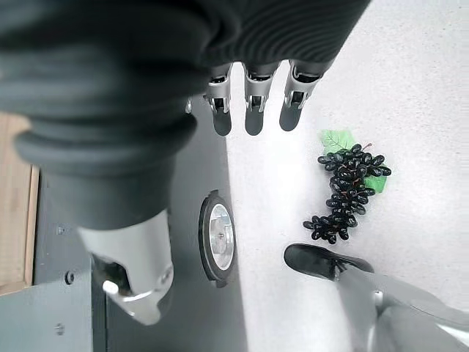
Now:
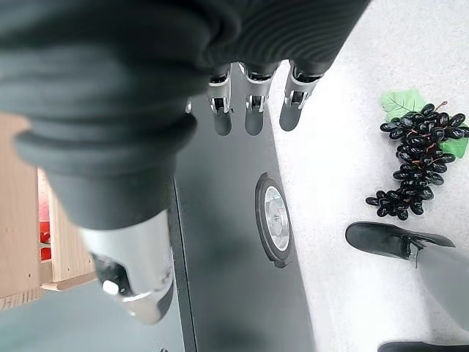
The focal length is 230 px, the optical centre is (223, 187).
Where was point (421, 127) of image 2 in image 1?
[349, 163]
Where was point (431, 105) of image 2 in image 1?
[359, 146]
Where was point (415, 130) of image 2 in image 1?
[345, 165]
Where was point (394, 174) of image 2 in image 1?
[327, 201]
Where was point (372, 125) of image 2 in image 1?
[312, 156]
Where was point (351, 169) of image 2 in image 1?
[292, 195]
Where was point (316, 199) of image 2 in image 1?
[261, 220]
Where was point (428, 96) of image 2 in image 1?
[358, 137]
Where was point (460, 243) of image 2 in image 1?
[378, 268]
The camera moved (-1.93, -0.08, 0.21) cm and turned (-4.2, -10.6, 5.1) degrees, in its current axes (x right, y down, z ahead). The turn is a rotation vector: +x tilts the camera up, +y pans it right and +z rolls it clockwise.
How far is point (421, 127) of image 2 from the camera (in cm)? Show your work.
Match in image 1: (349, 163)
Lens distortion: small
Without the rotation = (349, 163) rotated by (4.2, 10.6, -5.1) degrees = (410, 126)
Parallax in x = 410 − 421 = -11 px
Pixels from centre = 410 − 223 = 187 px
Depth = (focal length × move right − pixels from centre × move ahead) / parallax = (230 × (-1.93) − 187 × 0.21) / (-11) = (-443.9 − 39.27) / (-11) = -483.17 / (-11) = 43.9 cm
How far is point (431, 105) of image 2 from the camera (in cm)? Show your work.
Match in image 1: (359, 146)
Lens distortion: small
Without the rotation = (359, 146) rotated by (4.2, 10.6, -5.1) degrees = (422, 105)
Parallax in x = 422 − 431 = -9 px, too small to triangulate
Estimated depth ≈ 44.4 cm
